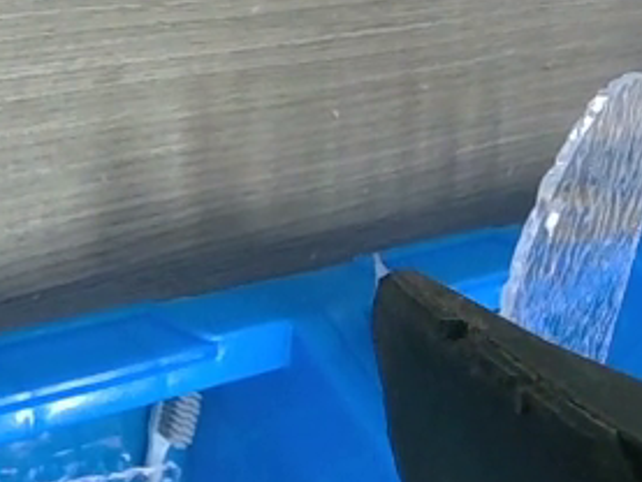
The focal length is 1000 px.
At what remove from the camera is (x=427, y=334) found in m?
0.128

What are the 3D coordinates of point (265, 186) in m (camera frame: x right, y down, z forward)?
(-0.020, -0.019, 0.357)

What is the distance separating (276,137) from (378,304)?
0.693 feet

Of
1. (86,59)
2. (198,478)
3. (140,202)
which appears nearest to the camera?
(86,59)

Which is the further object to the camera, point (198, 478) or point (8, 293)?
point (198, 478)

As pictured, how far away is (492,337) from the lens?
0.115 metres

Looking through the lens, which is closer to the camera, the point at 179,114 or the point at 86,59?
the point at 86,59

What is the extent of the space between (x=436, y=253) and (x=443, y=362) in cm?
24.4

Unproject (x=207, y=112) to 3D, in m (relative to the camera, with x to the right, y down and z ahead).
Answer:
(-0.038, -0.043, 0.332)

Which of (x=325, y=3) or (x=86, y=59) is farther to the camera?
(x=325, y=3)

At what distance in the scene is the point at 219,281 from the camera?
1.163ft

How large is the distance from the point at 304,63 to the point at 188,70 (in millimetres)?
49

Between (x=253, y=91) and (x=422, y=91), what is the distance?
81 millimetres

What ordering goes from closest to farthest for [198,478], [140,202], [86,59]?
[86,59] < [140,202] < [198,478]

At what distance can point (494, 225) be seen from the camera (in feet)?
1.459

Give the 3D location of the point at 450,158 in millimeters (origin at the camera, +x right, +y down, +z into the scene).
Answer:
(49, -33, 416)

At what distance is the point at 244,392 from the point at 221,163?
0.077m

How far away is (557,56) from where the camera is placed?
44.3cm

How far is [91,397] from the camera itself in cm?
26.3

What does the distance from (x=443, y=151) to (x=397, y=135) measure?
2.7 cm

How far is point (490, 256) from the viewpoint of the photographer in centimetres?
37.2

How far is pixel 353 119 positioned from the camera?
1.236 feet

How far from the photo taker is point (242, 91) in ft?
1.113
